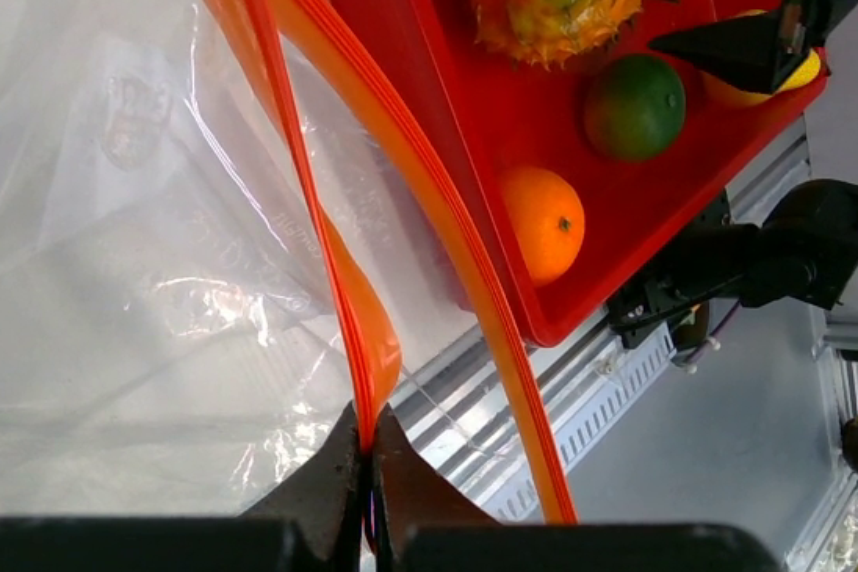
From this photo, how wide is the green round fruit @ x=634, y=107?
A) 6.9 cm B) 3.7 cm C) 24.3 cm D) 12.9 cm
A) 6.9 cm

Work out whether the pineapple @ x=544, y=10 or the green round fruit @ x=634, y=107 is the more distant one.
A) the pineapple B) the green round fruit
B) the green round fruit

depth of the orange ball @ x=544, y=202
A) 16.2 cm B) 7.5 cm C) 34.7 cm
C) 34.7 cm

